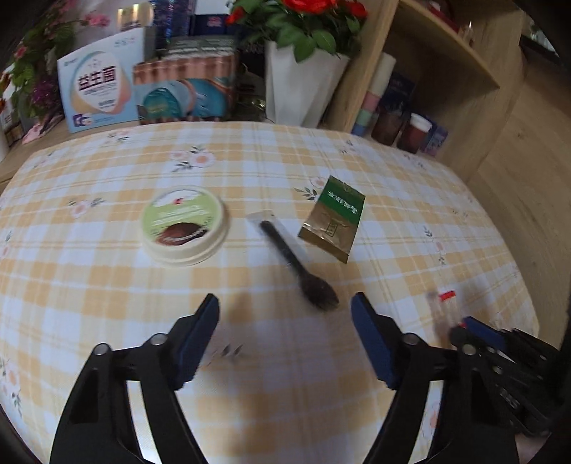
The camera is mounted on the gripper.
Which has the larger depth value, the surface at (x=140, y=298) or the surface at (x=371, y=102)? surface at (x=371, y=102)
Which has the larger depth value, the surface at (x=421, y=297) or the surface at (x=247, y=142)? surface at (x=247, y=142)
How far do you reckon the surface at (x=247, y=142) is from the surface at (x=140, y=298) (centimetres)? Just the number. 26.4
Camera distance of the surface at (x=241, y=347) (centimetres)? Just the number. 14.3
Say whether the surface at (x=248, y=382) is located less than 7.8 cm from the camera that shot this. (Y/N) N.
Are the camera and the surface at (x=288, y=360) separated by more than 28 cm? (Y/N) N.
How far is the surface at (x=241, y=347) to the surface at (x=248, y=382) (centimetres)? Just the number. 2.6
